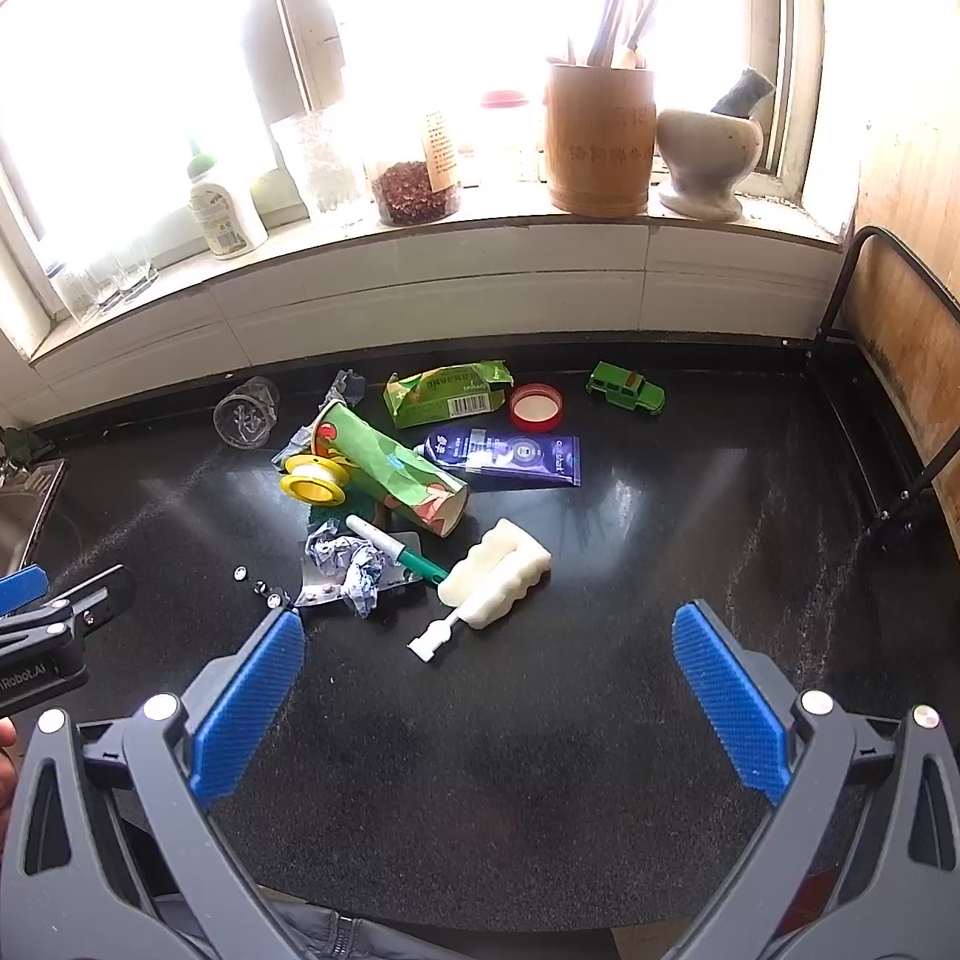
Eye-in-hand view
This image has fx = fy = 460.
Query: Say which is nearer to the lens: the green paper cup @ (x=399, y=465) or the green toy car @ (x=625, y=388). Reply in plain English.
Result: When the green paper cup @ (x=399, y=465) and the green toy car @ (x=625, y=388) are compared by distance to the camera, the closer is the green paper cup.
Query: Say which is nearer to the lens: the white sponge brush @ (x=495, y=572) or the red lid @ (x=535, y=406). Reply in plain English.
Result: When the white sponge brush @ (x=495, y=572) and the red lid @ (x=535, y=406) are compared by distance to the camera, the closer is the white sponge brush.
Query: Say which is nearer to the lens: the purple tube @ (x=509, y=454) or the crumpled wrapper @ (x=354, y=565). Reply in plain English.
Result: When the purple tube @ (x=509, y=454) and the crumpled wrapper @ (x=354, y=565) are compared by distance to the camera, the closer is the crumpled wrapper.
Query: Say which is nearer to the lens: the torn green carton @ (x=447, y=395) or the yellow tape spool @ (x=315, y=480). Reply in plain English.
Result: When the torn green carton @ (x=447, y=395) and the yellow tape spool @ (x=315, y=480) are compared by distance to the camera, the closer is the yellow tape spool.
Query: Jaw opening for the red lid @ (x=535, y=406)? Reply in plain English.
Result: Side to side, the width of the red lid @ (x=535, y=406) is about 5.2 cm.
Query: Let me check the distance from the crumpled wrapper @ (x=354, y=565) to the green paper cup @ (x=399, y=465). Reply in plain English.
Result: The crumpled wrapper @ (x=354, y=565) and the green paper cup @ (x=399, y=465) are 8.3 cm apart.
